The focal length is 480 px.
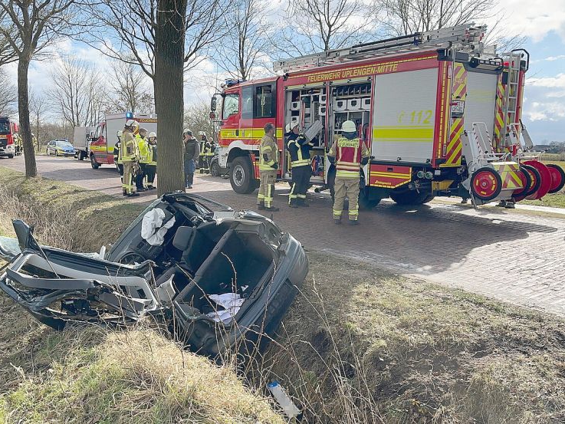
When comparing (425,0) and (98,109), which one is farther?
(98,109)

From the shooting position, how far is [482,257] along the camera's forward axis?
644 centimetres

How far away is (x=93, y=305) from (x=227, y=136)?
9469 millimetres

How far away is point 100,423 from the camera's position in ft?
9.54

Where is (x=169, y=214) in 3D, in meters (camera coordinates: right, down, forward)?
(-1.20, 0.02, 5.00)

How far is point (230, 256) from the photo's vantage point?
4.65 metres

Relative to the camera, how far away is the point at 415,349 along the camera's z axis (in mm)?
3847

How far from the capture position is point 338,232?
795 centimetres

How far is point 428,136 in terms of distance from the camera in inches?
326

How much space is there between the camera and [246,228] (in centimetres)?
439

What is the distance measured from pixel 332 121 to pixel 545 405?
7.63 metres

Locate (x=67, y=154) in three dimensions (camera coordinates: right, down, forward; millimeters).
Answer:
(-16149, -4315, 34824)

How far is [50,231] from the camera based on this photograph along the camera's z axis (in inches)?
325

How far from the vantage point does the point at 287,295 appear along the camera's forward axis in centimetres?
403

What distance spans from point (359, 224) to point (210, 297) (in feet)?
15.7

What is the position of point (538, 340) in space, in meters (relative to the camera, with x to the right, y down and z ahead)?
(1.95, 0.99, 3.83)

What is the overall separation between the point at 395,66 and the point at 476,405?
6524 millimetres

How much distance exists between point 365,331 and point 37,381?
2615mm

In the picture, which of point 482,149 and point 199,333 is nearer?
point 199,333

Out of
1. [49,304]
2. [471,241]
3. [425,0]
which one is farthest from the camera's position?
[425,0]

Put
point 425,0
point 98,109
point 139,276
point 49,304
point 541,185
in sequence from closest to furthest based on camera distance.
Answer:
point 49,304
point 139,276
point 541,185
point 425,0
point 98,109

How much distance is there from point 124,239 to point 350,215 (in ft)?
15.0
